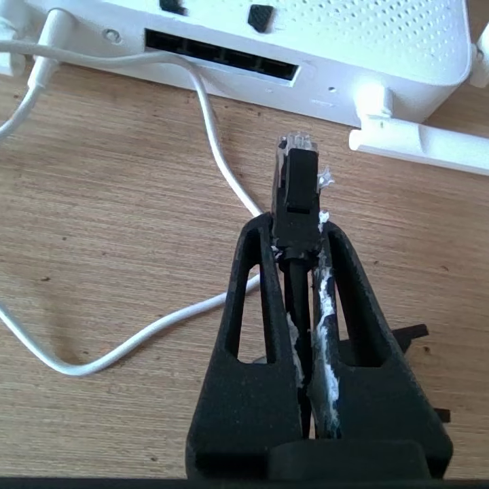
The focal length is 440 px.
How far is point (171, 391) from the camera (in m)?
0.137
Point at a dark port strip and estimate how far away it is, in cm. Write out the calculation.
Pixel: (221, 55)
Edge pixels: (145, 37), (294, 73)
Apparent span = √((294 - 145)² + (73 - 37)²) = 153 px
True span ≈ 5.5 cm
Depth = focal length × true span / apparent span = 440 × 5.5 / 153 = 15.8 cm
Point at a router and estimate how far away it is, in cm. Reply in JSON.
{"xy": [334, 60], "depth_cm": 15.2}
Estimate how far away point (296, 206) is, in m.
0.109
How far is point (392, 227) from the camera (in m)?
0.175
